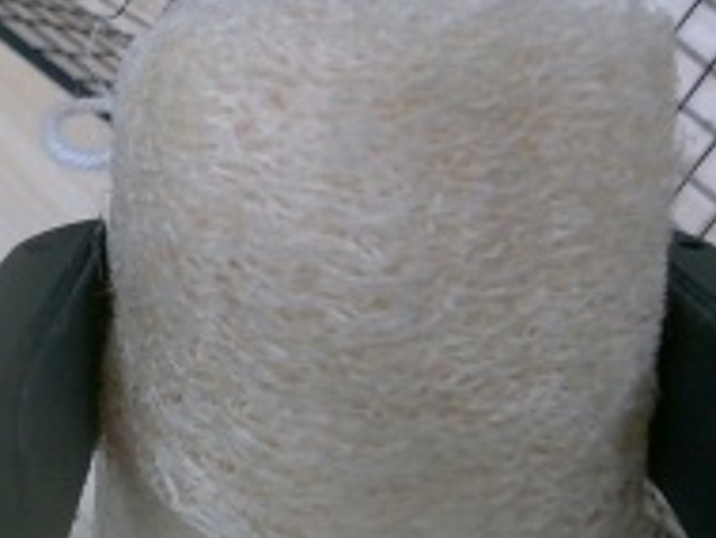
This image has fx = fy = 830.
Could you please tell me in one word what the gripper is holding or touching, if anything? Sponge
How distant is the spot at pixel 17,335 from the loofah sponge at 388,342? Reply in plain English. I get 3.4 centimetres.
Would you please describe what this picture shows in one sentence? A close-up, slightly blurry view shows a pale beige, fibrous, loofah-like sponge between two dark gripper fingers, with a light surface and dark grid lines in the background.
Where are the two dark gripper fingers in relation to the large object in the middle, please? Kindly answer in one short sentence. The dark fingers are on either side of the large object, one on its left and one on its right.
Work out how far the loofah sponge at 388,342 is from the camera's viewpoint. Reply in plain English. It's roughly 7.2 centimetres from the lens.
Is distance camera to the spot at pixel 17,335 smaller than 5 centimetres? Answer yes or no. No.
